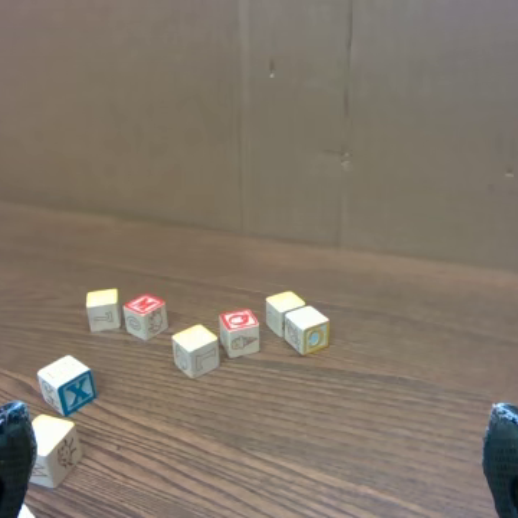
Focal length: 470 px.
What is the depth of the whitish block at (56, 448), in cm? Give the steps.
Physical span: about 4.3 cm
Endpoints: (55, 487), (57, 418)
Span in the image = sqrt((57 - 55)^2 + (487 - 418)^2) = 69 px
Depth = focal length * physical span / span in the image = 470 * 4.3 / 69 = 29.3 cm
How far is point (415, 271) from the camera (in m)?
0.582
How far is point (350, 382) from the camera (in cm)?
39.5
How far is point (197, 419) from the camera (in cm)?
35.9
